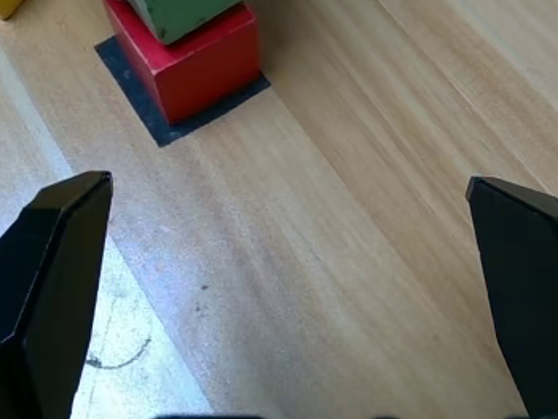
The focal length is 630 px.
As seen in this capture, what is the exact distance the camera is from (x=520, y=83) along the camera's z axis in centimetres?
24.4

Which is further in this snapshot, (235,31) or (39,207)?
(235,31)

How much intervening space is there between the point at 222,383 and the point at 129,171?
0.082 m

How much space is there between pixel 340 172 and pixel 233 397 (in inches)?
3.39

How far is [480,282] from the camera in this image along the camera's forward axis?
21.9cm

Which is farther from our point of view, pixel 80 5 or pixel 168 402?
pixel 80 5

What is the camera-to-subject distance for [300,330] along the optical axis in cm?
21.3

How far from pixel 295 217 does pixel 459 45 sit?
9.7cm

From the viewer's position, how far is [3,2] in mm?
241

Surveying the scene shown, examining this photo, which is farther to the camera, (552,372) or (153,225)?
(153,225)

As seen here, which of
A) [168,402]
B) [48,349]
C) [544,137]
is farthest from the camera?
[544,137]

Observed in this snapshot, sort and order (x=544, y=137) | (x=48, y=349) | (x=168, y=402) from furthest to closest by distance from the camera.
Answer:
(x=544, y=137) → (x=168, y=402) → (x=48, y=349)

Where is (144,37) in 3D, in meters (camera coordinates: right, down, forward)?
(-0.044, -0.057, 0.202)

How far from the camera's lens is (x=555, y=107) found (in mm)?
241

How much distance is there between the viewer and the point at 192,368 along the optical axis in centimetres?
20.8

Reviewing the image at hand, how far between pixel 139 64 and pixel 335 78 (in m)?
0.076

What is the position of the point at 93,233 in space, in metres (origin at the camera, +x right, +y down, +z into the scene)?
(-0.034, 0.004, 0.113)

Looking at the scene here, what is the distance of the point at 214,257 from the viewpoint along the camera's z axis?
22.0 centimetres

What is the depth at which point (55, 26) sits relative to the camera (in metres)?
0.248

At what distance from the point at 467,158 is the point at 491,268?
11.9 centimetres

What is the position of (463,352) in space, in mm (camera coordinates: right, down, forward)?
(59, 46, 211)

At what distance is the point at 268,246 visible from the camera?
222 mm
